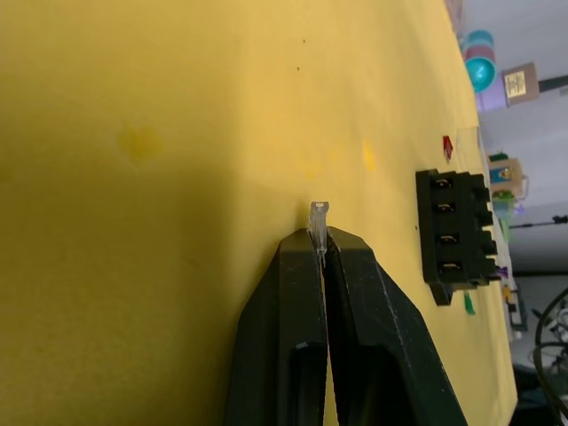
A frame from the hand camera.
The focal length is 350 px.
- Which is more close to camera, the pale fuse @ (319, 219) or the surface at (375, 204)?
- The pale fuse @ (319, 219)
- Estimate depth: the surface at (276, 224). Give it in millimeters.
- 89 mm
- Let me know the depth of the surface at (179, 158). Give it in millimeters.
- 70 mm
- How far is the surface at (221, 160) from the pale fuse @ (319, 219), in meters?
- 0.032 m
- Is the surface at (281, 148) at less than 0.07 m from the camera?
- No
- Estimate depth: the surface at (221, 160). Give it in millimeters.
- 78 mm
